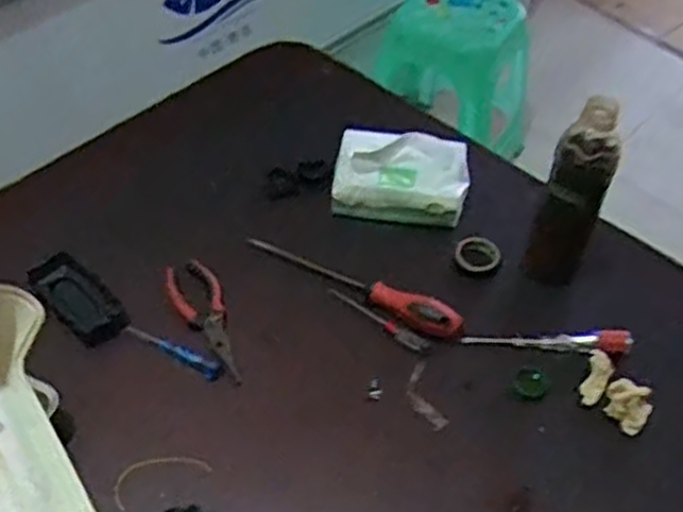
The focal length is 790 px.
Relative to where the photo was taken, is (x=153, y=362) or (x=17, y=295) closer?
(x=17, y=295)

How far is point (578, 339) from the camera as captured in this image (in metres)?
0.78

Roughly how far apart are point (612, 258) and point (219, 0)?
3.337 feet

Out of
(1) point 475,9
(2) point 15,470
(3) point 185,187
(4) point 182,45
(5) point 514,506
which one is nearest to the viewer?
(2) point 15,470

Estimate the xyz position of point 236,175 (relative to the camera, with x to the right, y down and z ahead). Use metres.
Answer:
(-0.123, -0.094, 0.939)

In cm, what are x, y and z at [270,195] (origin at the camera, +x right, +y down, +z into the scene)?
(-8.2, -6.9, 92.7)

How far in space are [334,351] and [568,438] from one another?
240 mm

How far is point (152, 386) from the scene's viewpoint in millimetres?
769

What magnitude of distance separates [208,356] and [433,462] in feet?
0.77

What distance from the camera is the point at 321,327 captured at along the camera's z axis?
0.81 metres

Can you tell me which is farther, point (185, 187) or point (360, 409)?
point (185, 187)

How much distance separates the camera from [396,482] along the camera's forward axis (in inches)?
27.74

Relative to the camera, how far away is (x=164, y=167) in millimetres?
964

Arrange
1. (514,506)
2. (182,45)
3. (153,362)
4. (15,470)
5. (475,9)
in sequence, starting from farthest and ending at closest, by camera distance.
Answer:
(475,9)
(182,45)
(153,362)
(514,506)
(15,470)

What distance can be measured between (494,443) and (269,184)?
400mm

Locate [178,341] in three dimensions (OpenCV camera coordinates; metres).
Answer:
(-0.159, 0.084, 0.777)

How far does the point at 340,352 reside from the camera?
31.19 inches

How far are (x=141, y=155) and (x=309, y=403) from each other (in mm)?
397

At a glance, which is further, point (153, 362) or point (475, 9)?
point (475, 9)

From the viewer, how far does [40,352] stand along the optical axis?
774 millimetres

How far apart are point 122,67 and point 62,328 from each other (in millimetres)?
813

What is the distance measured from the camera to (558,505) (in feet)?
2.29

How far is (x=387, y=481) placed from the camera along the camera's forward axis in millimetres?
703
